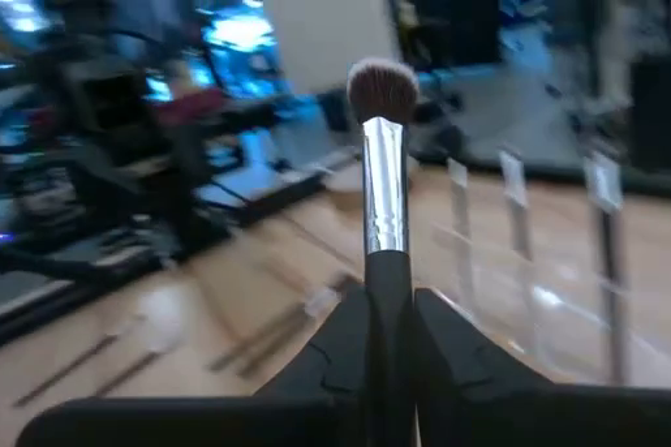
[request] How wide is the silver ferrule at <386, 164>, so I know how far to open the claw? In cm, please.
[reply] 1.1
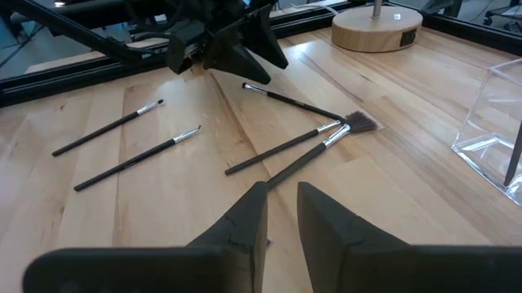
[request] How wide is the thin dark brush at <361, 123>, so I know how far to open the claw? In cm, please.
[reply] 2.7
